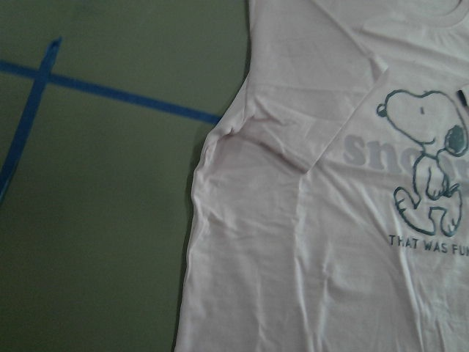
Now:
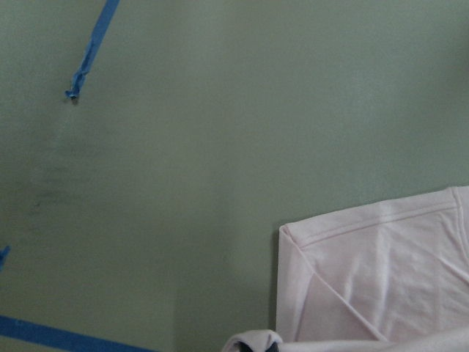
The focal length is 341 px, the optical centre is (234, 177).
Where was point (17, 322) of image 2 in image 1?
[74, 81]
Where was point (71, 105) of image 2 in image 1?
out of view
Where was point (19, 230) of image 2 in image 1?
[67, 27]
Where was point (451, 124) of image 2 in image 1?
out of view
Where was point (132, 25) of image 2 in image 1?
out of view
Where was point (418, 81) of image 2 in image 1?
out of view
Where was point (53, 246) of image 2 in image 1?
[92, 39]
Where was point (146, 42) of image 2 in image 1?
out of view
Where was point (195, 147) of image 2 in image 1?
out of view
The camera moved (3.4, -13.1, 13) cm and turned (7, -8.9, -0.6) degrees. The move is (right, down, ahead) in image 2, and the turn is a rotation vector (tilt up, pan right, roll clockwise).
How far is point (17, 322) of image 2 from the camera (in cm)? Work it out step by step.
Match in image 1: (74, 81)
Lens distortion: small
With the camera's turn undone = (74, 81) rotated by (-7, 8.9, 0.6) degrees = (139, 128)
Parallax in y = 128 - 322 = -194 px
Pixels from centre = 128 - 177 = -49 px
Depth = (focal length * move down - pixels from centre * move ahead) / parallax = (341 * (-13.1) - (-49) * 13) / (-194) = (-4467.1 - (-637)) / (-194) = -3830.1 / (-194) = 19.7 cm
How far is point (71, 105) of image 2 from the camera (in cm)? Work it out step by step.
Match in image 1: out of view, so can't triangulate
Depth: about 24.3 cm
